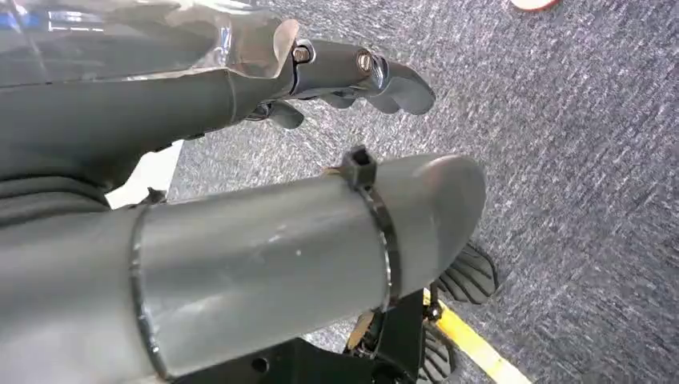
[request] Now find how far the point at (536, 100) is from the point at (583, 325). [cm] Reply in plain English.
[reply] Estimated: 35.1 centimeters.
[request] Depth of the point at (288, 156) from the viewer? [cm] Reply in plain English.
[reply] Somewhere near 86.9 centimeters.
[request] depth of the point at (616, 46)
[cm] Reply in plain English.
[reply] That's 47.5 centimeters.
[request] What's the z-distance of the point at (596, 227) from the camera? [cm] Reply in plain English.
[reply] 49.6 centimeters from the camera.
